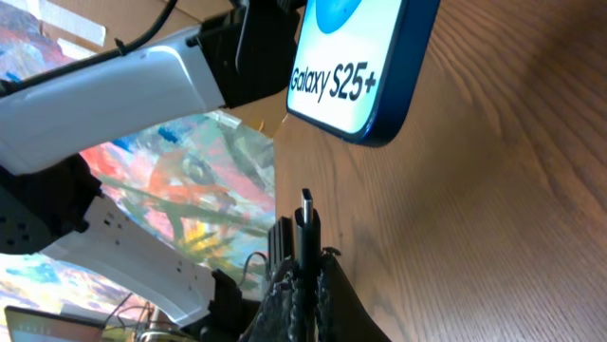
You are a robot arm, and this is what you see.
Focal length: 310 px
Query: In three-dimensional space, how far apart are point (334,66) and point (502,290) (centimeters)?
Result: Somewhere around 27 centimeters.
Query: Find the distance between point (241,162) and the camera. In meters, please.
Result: I'd estimate 1.02 meters.
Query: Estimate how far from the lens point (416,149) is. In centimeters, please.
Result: Roughly 40 centimeters from the viewpoint.
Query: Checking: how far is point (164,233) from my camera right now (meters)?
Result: It's roughly 1.24 meters from the lens.
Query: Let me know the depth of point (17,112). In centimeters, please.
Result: Depth: 21 centimeters.
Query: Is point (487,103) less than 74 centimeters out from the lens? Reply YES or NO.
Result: YES
